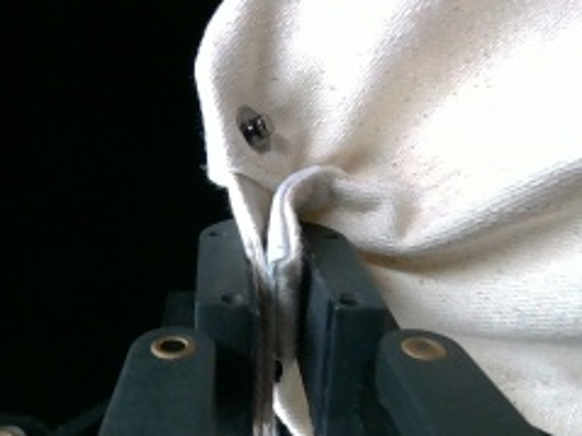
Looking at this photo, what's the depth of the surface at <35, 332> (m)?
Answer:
Roughly 1.11m
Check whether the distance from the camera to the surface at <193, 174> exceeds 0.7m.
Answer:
Yes
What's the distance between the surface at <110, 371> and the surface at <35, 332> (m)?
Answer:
Roughly 0.21m
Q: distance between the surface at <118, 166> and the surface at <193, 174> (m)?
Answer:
Roughly 0.19m
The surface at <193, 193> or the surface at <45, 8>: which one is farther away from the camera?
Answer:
The surface at <193, 193>
